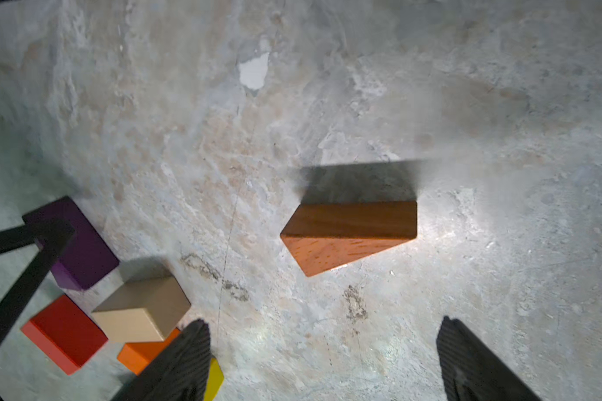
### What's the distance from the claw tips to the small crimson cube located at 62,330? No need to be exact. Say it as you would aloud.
two hundred eighty-eight millimetres

